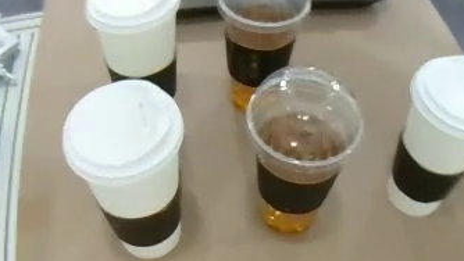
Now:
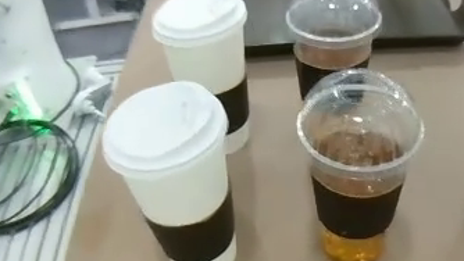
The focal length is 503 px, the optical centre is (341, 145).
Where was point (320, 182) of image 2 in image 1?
[268, 170]
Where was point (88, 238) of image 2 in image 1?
[33, 223]
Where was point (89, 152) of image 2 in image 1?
[6, 118]
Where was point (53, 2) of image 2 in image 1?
out of view
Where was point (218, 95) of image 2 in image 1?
[152, 75]
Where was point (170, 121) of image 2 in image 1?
[131, 126]
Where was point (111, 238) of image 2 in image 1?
[57, 221]
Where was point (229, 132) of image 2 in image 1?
hidden
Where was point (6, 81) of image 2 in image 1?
out of view
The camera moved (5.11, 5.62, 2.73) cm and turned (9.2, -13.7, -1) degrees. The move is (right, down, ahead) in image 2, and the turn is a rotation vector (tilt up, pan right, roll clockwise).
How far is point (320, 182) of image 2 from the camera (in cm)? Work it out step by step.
Match in image 1: (268, 170)
Lens distortion: small
Without the rotation = (268, 170) rotated by (-9.2, 13.7, 1) degrees = (388, 252)
Parallax in y = 252 - 182 = 70 px
Pixels from centre = 252 - 145 = 107 px
Depth = (focal length * move down - pixels from centre * move ahead) / parallax = (503 * 5.62 - 107 * 2.73) / 70 = (2826.86 - 292.11) / 70 = 2534.75 / 70 = 36.2 cm
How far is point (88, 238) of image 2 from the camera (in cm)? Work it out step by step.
Match in image 1: (33, 223)
Lens distortion: too large to triangulate
Estimated depth: about 45.1 cm
